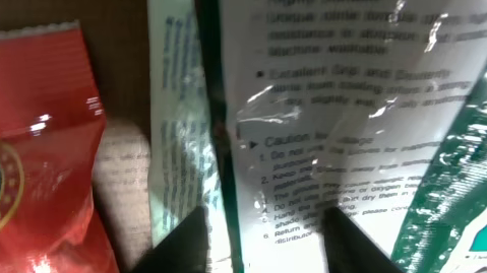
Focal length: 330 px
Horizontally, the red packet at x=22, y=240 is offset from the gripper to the left.
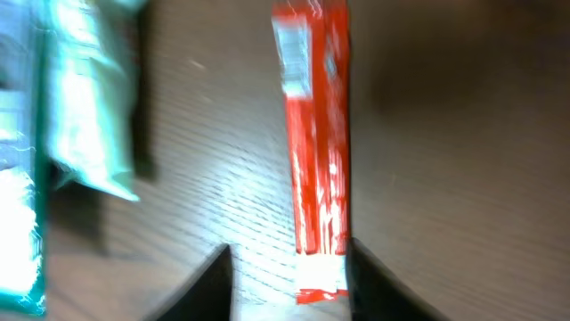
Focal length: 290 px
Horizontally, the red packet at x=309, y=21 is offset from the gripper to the right.
